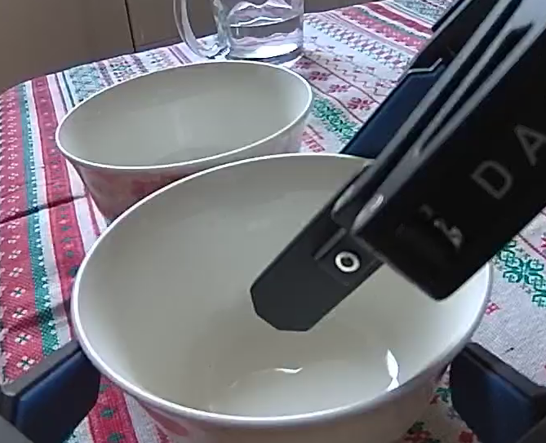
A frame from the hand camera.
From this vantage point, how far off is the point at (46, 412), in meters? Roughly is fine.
About 0.11 meters.
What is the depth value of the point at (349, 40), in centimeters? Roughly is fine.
About 47 centimeters.
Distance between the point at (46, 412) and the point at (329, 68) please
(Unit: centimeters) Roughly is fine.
About 36 centimeters.
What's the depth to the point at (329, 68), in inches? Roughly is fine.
About 17 inches.
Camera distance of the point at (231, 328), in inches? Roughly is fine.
About 7 inches.
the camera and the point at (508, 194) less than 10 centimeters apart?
Yes.
